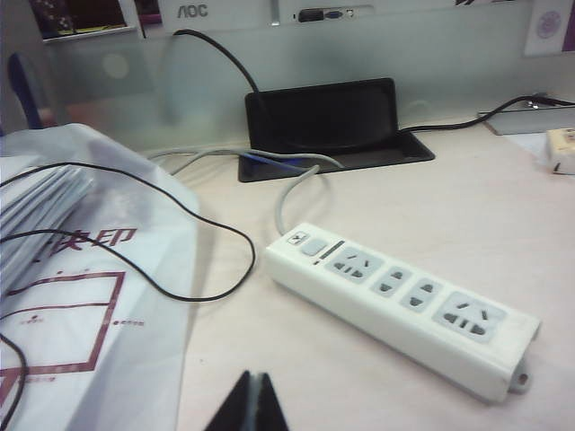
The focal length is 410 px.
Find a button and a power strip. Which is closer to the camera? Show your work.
Button: pixel (314, 246), depth ≈ 33.2 cm
Power strip: pixel (472, 338), depth ≈ 23.9 cm
Compare the depths: 23.9 < 33.2
Closer to the camera: power strip
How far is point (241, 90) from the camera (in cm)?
61.3
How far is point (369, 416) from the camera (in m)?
0.24
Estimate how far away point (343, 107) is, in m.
0.61
